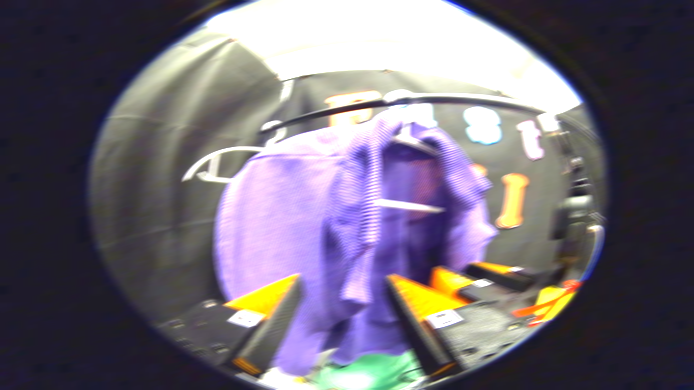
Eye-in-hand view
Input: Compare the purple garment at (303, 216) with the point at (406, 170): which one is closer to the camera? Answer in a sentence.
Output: When the purple garment at (303, 216) and the point at (406, 170) are compared by distance to the camera, the closer is the purple garment at (303, 216).
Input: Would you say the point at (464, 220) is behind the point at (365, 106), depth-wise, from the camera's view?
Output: no
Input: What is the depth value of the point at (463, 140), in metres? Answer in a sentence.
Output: The point at (463, 140) appears at a camera distance of 0.659 m.
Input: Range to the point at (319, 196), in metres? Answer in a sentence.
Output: The distance between the lens and the point at (319, 196) is 0.177 m.
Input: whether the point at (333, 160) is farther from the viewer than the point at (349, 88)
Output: no
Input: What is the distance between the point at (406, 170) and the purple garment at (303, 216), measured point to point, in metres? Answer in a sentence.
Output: The point at (406, 170) and the purple garment at (303, 216) sit about 0.159 m from each other.
